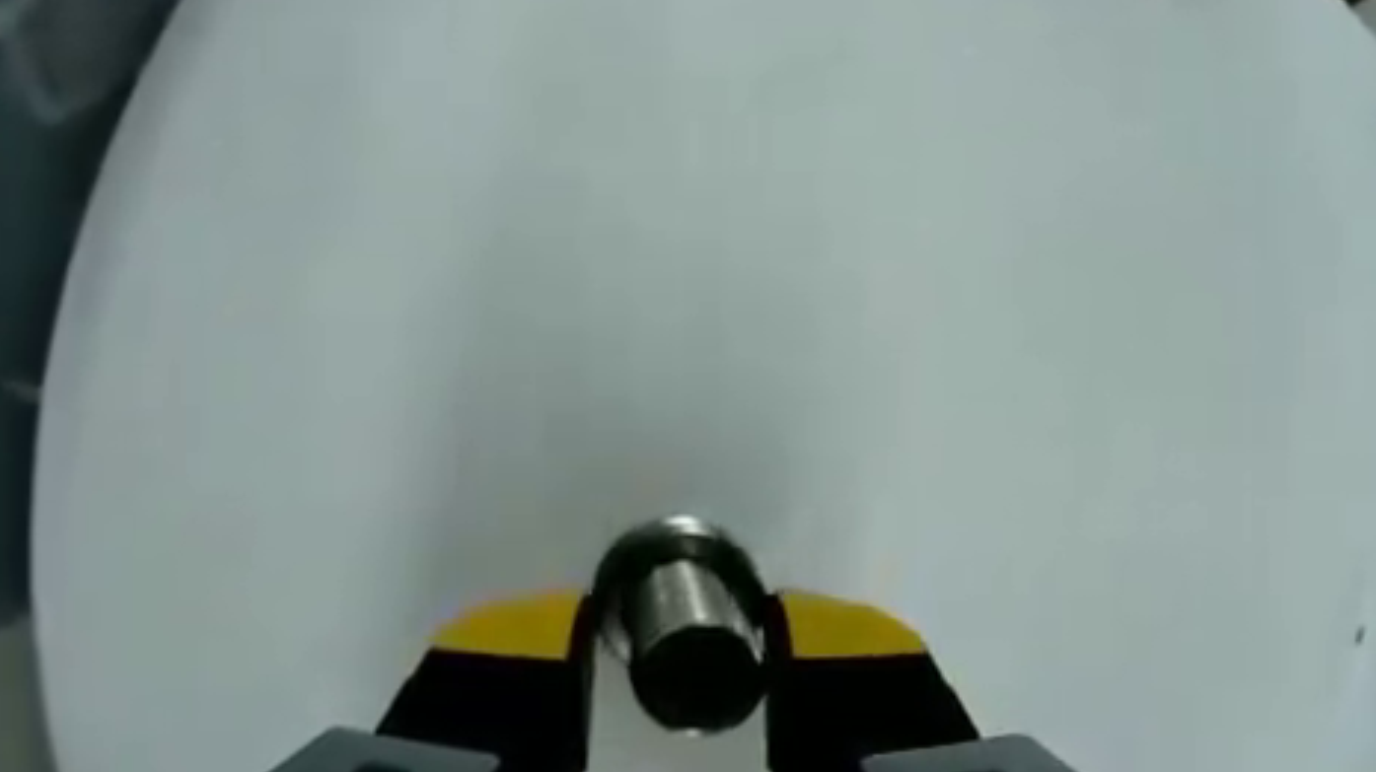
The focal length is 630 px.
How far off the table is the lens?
5.8 inches

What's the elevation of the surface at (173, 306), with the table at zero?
0.0 inches

